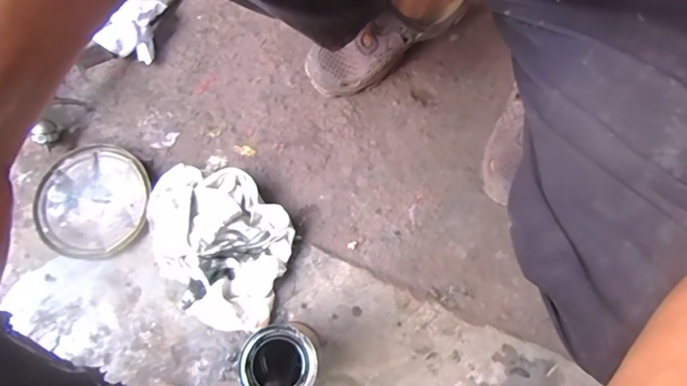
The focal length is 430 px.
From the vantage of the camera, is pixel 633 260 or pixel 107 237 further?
pixel 107 237

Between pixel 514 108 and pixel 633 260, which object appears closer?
pixel 633 260

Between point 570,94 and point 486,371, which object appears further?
point 486,371

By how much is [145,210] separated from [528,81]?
1.565 feet

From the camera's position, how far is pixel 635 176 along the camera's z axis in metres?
0.279

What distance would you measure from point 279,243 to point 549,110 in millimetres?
343

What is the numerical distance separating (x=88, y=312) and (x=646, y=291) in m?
0.592

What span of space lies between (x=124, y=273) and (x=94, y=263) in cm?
4.0

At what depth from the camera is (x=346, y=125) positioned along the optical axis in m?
0.632

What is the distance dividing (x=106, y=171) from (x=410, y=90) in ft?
1.473

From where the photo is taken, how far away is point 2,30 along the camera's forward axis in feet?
0.585

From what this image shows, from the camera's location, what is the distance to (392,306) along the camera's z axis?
1.787 ft

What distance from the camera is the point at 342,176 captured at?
0.607 meters

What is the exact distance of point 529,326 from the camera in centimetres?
54.8

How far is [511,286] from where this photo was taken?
1.822 feet

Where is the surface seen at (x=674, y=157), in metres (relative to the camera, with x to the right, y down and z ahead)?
(0.210, -0.023, 0.273)

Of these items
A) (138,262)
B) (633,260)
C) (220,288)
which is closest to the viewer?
(633,260)

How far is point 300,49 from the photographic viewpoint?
0.672 metres

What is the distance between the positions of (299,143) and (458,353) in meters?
0.348

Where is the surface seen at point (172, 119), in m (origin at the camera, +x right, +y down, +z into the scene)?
(-0.248, -0.107, 0.625)

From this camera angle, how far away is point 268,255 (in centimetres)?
54.4

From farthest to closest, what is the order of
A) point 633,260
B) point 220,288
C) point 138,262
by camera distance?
point 138,262, point 220,288, point 633,260

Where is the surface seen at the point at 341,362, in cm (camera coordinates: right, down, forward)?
(-0.2, 20.8, 52.9)
